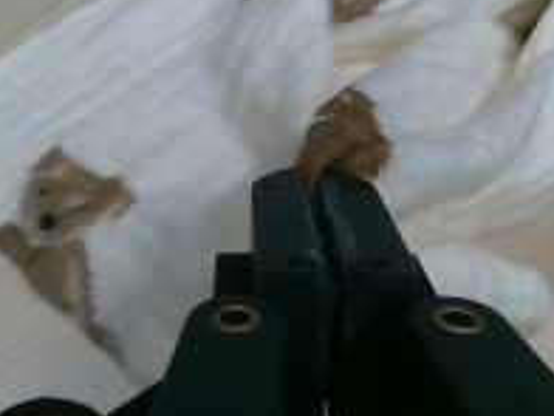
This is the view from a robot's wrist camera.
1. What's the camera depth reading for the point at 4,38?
~21.7 cm.
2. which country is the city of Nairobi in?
Nairobi is in Kenya.
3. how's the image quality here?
Low-res, soft and a bit dim.
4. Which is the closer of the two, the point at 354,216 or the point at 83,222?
The point at 354,216.
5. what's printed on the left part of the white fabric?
A brown cartoon-style animal that looks like a bear or dog.
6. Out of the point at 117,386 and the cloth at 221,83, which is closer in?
The point at 117,386.
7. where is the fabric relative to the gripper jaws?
It's lying just beyond the jaw tips, with a bunched-up fold right at them.
